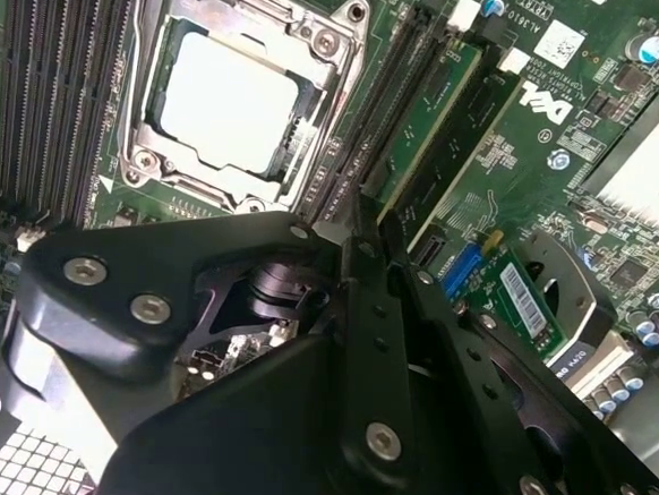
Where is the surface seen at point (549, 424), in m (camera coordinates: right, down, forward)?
(0.049, 0.039, 0.099)

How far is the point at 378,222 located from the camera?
15.3cm

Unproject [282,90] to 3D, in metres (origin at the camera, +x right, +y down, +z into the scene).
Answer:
(-0.017, -0.056, 0.158)

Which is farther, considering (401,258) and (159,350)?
(401,258)

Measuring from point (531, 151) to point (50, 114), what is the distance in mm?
188

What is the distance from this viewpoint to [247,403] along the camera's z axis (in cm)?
7.0

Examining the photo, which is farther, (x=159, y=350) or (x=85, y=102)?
(x=85, y=102)

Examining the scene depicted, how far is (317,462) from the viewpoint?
6.5 cm

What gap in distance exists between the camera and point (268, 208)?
0.19 metres

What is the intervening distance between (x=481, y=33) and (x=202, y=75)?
0.09m

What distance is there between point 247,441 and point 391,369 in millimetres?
28

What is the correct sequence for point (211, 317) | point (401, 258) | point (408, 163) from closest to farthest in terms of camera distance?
point (211, 317) → point (401, 258) → point (408, 163)

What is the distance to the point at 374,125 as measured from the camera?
0.17 meters

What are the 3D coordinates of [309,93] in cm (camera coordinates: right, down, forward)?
(-0.7, -5.5, 15.9)

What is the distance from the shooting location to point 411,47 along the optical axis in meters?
0.15

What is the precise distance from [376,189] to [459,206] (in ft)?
0.13

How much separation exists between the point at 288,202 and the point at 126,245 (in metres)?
0.10

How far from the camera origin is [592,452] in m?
0.09

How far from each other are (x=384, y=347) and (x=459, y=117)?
101mm

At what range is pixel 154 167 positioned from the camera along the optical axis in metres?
0.18

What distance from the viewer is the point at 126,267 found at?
0.08 metres

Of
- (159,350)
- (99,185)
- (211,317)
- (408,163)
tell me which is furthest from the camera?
(99,185)

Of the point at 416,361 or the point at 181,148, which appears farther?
the point at 181,148
